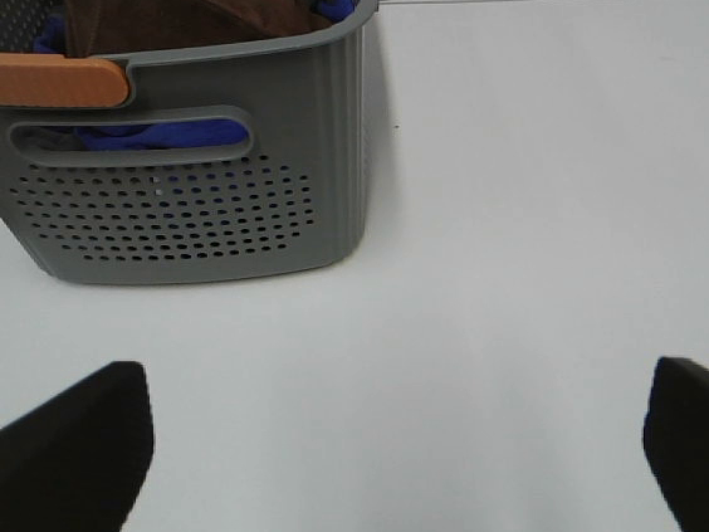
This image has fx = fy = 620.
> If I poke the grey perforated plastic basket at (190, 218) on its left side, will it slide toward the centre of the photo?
yes
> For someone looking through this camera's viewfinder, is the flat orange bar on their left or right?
left
